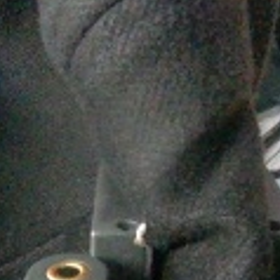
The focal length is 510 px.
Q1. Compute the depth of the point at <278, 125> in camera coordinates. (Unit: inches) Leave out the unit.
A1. 72.1

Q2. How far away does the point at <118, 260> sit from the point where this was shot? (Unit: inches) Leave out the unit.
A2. 3.1

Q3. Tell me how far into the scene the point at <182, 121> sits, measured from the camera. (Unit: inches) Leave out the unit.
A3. 3.0

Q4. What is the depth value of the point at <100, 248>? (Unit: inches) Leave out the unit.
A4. 3.1

